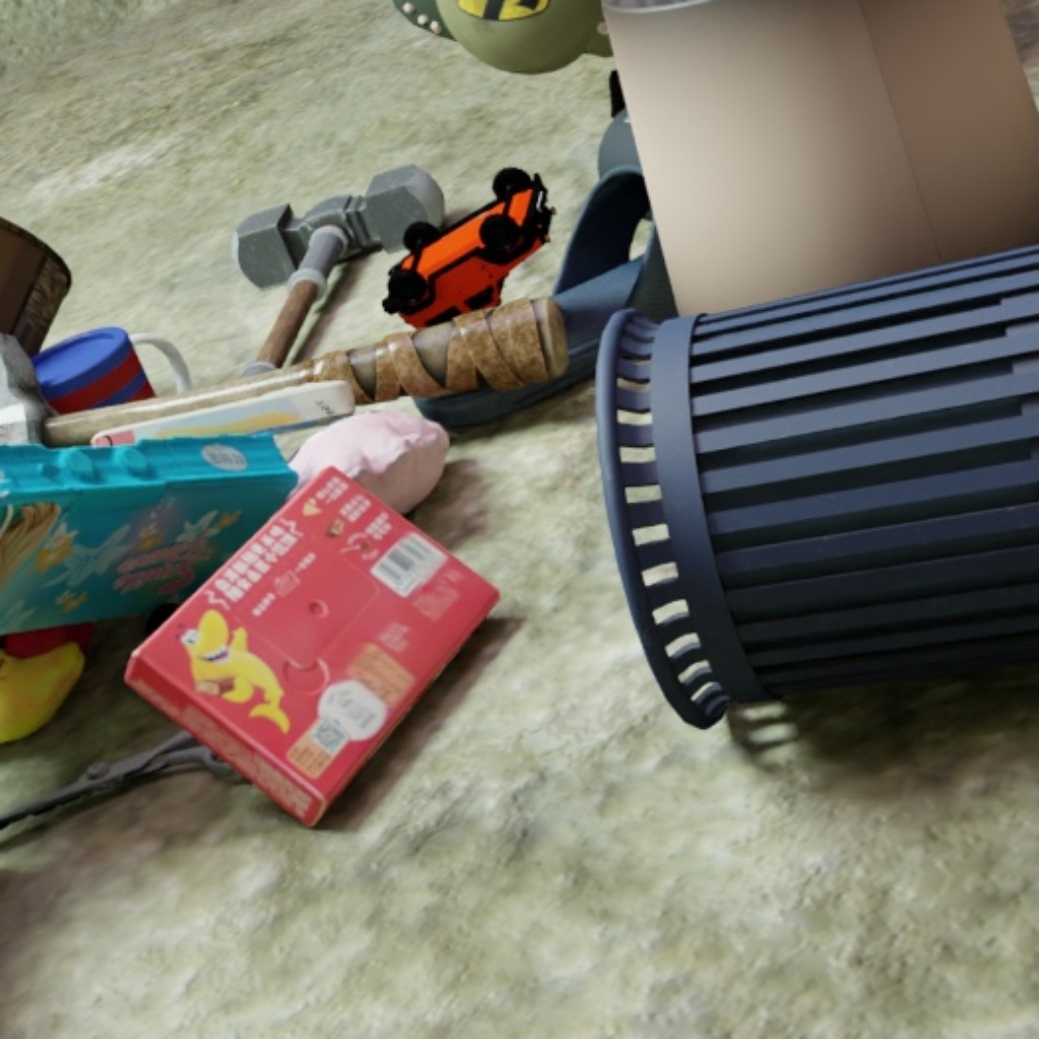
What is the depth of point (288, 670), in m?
0.680
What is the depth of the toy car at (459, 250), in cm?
90.3
